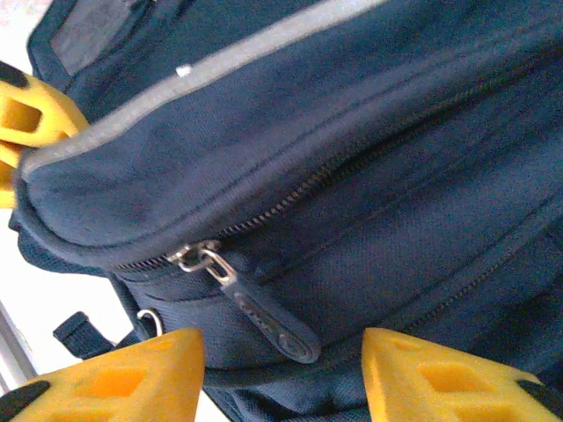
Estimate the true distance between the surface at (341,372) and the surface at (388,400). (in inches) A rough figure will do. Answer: 1 in
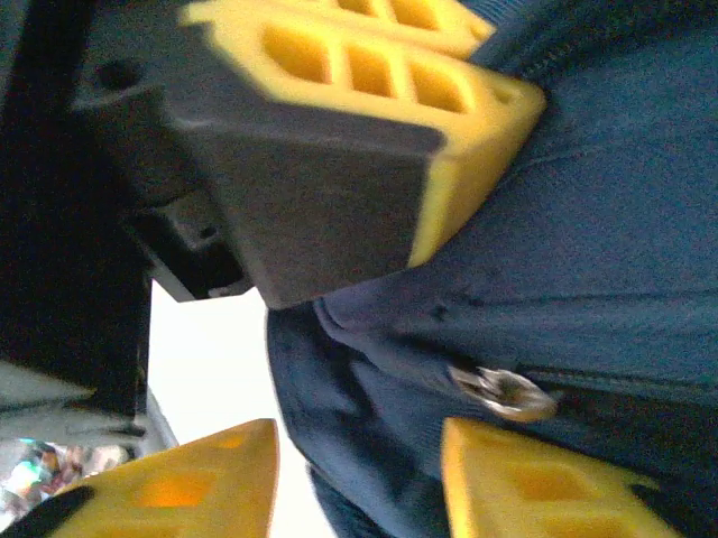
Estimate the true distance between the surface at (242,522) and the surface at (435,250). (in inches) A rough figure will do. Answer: 2 in
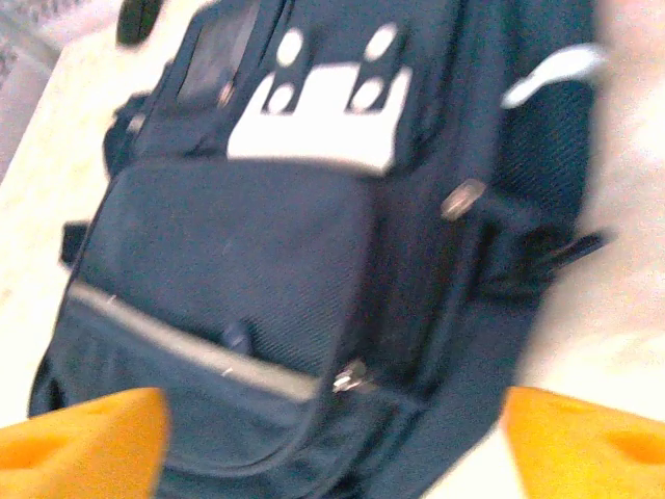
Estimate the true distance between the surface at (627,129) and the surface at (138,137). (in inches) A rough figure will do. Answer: 13 in
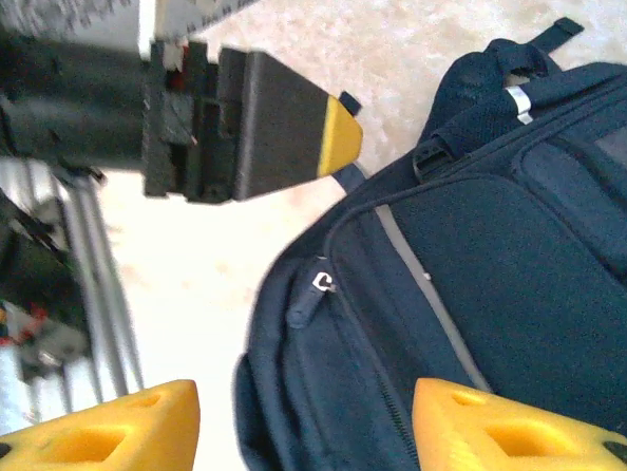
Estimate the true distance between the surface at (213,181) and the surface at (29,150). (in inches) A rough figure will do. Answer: 3 in
